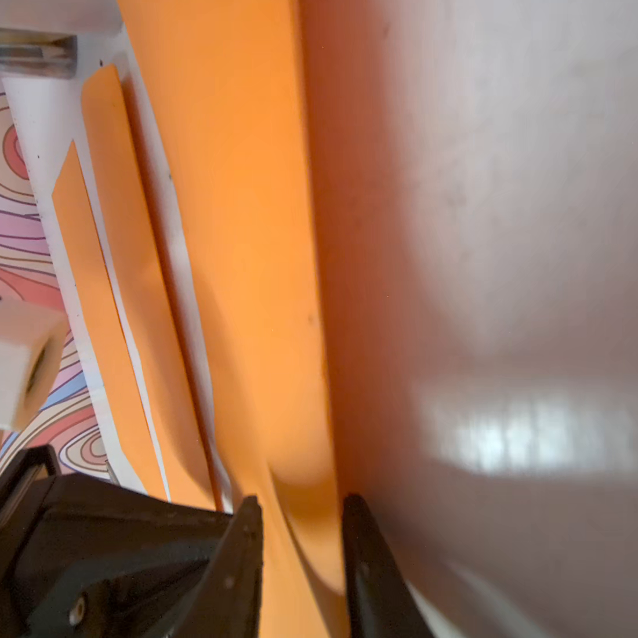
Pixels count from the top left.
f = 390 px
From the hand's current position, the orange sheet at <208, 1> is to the left.
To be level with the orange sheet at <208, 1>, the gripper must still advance 26 millimeters.
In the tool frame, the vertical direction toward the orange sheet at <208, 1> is up.
